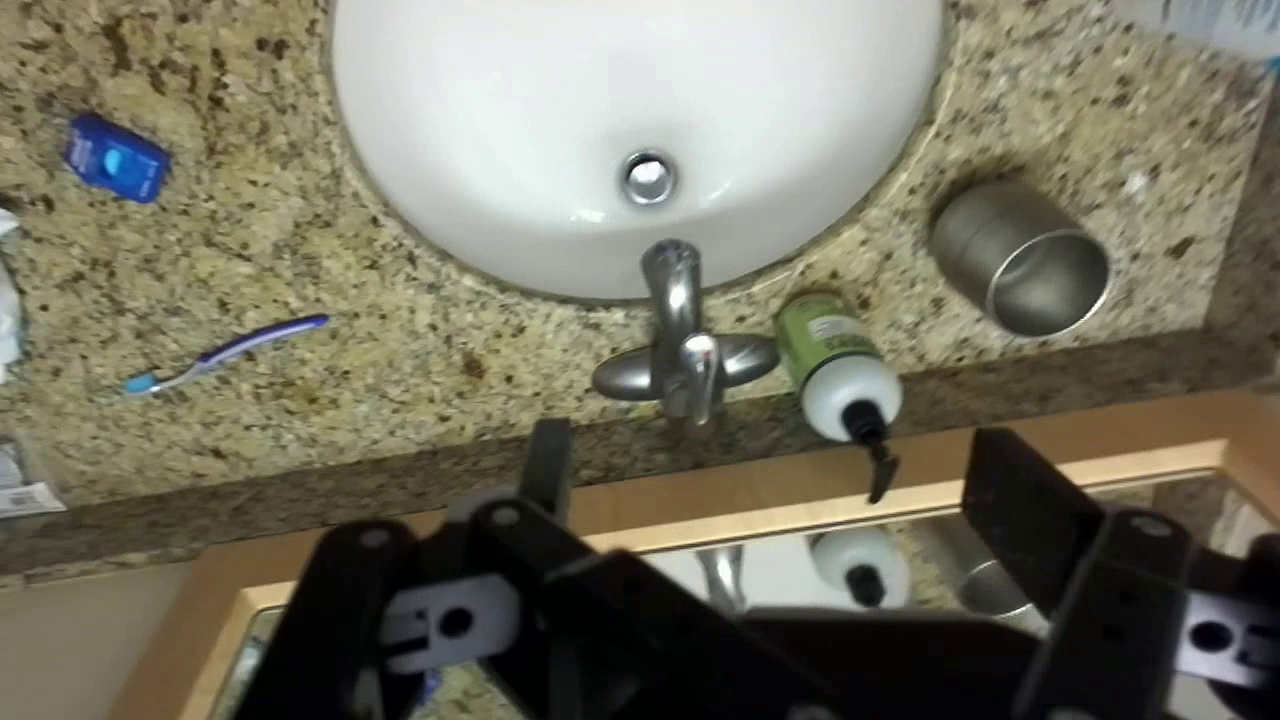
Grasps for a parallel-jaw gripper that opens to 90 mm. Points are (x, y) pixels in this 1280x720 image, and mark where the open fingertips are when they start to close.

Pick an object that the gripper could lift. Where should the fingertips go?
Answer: [[67, 108], [177, 181]]

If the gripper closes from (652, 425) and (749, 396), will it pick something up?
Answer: No

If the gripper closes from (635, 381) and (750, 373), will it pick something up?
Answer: Yes

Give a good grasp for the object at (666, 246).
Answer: [[642, 367], [745, 365]]

